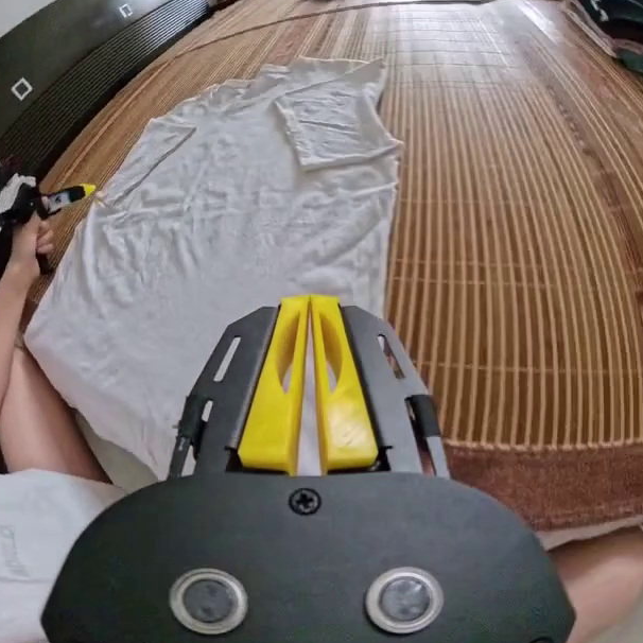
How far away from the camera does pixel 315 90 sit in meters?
0.44

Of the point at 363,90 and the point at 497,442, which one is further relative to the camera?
the point at 363,90

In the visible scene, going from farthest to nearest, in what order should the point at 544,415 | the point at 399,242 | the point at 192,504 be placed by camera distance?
the point at 399,242 > the point at 544,415 > the point at 192,504

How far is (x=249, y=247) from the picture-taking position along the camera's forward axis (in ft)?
1.18

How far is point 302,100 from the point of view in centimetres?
43.9

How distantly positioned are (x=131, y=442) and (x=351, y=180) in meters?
0.45

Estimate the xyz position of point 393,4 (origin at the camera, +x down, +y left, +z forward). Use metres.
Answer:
(-0.970, -0.244, 0.567)

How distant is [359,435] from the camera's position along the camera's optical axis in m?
0.07

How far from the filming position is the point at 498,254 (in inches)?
11.19

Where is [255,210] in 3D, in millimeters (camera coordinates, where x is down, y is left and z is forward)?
(-149, 91, 378)

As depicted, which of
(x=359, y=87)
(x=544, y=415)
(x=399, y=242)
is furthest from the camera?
(x=359, y=87)

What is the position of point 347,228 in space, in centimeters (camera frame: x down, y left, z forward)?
(-11.0, -3.2, 34.2)

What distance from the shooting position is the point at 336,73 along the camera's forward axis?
1.490 feet

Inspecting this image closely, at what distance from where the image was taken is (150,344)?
343mm

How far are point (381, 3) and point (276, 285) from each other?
1.03 meters

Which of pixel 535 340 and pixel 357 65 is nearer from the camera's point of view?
pixel 535 340

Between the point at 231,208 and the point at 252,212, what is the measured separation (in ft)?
0.12

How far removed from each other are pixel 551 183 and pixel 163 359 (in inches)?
20.99

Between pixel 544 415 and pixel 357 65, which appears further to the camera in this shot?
pixel 357 65

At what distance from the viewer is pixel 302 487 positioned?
5.3 cm

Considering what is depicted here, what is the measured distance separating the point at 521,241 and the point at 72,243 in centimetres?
74.7

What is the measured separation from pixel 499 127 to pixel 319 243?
326mm

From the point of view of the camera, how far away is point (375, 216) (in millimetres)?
336
